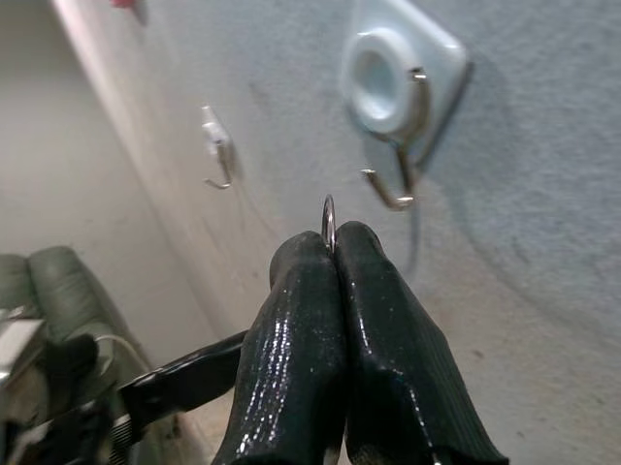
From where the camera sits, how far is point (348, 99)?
137mm

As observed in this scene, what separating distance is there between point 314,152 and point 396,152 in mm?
68

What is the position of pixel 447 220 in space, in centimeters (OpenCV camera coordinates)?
(4.7, -0.3, 13.4)

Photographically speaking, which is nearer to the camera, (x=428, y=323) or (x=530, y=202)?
(x=428, y=323)

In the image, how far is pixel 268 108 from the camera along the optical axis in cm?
21.8

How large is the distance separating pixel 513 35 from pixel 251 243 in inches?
12.46

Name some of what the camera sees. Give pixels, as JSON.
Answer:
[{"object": "green sofa", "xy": [39, 281]}, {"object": "key ring", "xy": [328, 219]}]

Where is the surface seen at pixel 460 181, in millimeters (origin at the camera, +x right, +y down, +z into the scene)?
(46, -15, 121)

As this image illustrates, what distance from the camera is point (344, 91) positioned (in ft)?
0.451

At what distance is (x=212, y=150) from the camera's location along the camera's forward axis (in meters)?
0.332

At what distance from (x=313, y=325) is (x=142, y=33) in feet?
1.400

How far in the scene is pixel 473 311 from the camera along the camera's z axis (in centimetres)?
14.5

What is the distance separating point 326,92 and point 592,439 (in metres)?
0.154

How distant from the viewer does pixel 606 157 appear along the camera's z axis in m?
0.083

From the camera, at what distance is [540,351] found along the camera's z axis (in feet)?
0.412

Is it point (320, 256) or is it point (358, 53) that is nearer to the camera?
point (320, 256)

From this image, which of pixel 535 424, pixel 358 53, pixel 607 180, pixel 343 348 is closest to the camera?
pixel 343 348

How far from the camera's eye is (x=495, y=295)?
0.132 meters
